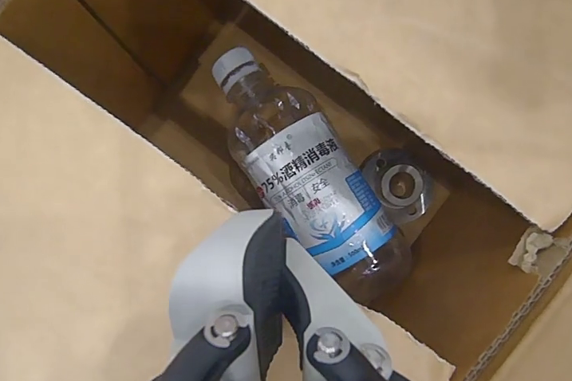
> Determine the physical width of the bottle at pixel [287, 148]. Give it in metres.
roughly 0.060m
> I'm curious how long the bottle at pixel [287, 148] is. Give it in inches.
close to 7.2in
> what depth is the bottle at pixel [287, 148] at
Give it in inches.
8.9in, roughly.
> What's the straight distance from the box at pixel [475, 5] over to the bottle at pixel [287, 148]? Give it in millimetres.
Just about 116mm.
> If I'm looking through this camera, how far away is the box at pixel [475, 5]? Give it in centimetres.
It's 13.8cm away.
